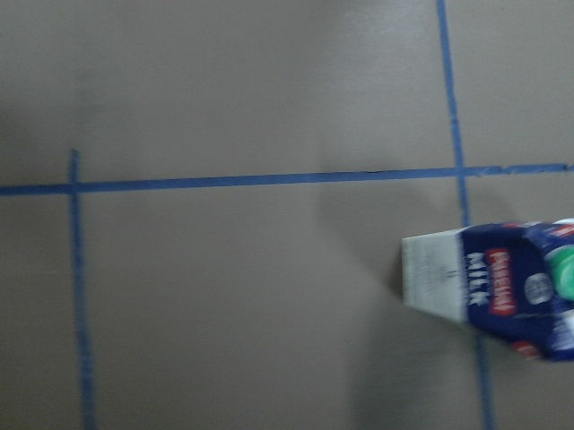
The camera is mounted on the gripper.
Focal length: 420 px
sensor-to-spot at pixel (300, 159) distance - 43 cm
distance between the spot at pixel (508, 86) and the spot at pixel (554, 379) - 32 cm
depth of the spot at pixel (508, 86) - 47 cm
the spot at pixel (121, 25) distance from lens - 42 cm
